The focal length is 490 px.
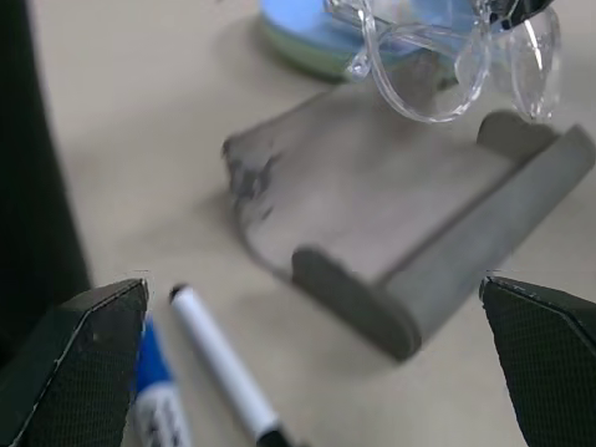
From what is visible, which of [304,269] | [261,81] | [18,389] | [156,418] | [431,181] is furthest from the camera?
[261,81]

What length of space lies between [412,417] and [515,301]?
0.072 m

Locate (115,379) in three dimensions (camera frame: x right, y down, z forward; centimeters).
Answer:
(-3.1, 2.7, 8.0)

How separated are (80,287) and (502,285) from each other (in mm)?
139

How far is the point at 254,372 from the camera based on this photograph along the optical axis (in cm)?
15.8

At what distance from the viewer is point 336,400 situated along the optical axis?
0.151 m

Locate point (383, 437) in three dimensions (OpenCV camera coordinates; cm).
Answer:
(2.5, 6.4, 14.2)

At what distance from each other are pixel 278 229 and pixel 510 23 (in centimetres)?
12.5

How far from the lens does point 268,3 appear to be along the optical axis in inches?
14.90

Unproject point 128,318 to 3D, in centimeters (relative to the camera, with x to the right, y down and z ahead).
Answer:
(-3.2, 1.8, 9.0)

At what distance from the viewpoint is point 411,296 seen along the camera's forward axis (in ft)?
0.544

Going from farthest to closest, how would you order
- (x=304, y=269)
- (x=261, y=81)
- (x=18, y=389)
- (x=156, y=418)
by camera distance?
(x=261, y=81)
(x=304, y=269)
(x=156, y=418)
(x=18, y=389)

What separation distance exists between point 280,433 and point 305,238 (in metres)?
0.091

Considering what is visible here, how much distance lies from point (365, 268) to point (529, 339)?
0.108 meters

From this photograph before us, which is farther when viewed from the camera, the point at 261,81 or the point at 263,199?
the point at 261,81

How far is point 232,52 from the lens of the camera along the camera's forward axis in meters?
0.360

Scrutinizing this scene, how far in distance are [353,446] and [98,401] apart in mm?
90

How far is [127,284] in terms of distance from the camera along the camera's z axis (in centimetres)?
9.3

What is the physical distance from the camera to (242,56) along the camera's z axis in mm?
357

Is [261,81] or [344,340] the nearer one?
[344,340]

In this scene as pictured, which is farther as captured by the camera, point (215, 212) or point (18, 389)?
point (215, 212)

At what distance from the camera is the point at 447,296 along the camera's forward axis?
174mm

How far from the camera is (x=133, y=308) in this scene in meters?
0.094
